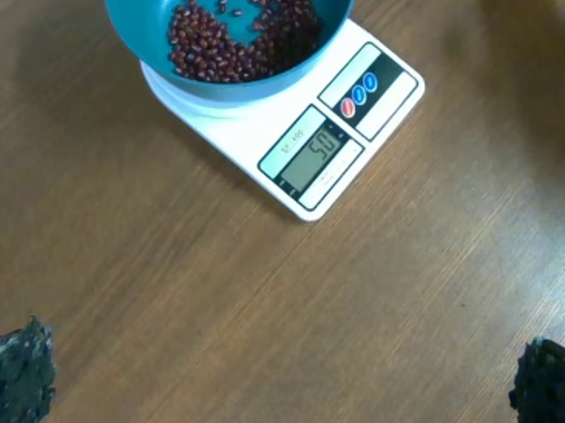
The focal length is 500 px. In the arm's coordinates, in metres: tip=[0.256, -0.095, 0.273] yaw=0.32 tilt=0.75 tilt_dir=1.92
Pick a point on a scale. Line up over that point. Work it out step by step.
Scale: pixel (303, 136)
Spot straight below the gripper: (301, 342)
Error right in the picture: about 0.001 m
Error up in the picture: about 0.153 m
Picture right, in the arm's axes = (cos(yaw), sin(yaw)) = (cos(0.32), sin(0.32)) = (0.949, 0.315)
Picture up, in the arm's axes = (-sin(yaw), cos(yaw)) = (-0.315, 0.949)
Move = error right * picture right + error up * picture up = 0.001 * (0.949, 0.315) + 0.153 * (-0.315, 0.949) = (-0.047, 0.146) m
New position = tip + move = (0.256, -0.095) + (-0.047, 0.146) = (0.209, 0.051) m
Distance to move = sqrt((-0.047)^2 + 0.146^2) = 0.153 m
Lined up before the move (within 0.02 m)? 0.153 >= 0.02, so no
